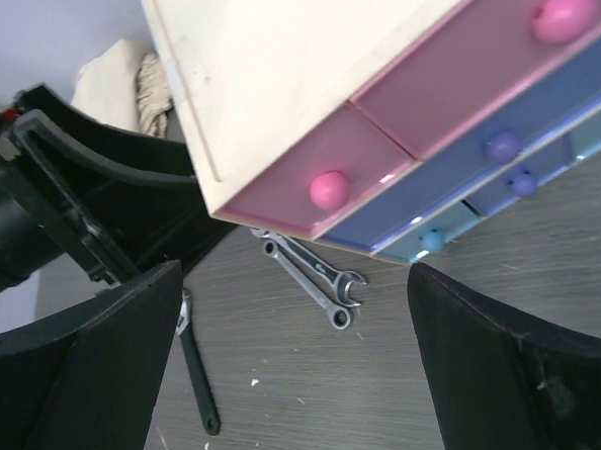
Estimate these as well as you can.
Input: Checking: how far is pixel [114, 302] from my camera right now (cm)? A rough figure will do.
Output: 10cm or so.
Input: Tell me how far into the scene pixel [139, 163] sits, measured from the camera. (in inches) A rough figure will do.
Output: Roughly 11in from the viewpoint.
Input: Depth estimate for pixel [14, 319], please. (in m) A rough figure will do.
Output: Somewhere near 0.80m.
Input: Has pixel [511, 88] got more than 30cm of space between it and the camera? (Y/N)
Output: N
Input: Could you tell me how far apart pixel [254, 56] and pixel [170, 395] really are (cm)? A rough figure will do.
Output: The distance is about 48cm.
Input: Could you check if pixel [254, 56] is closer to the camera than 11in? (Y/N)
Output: Y
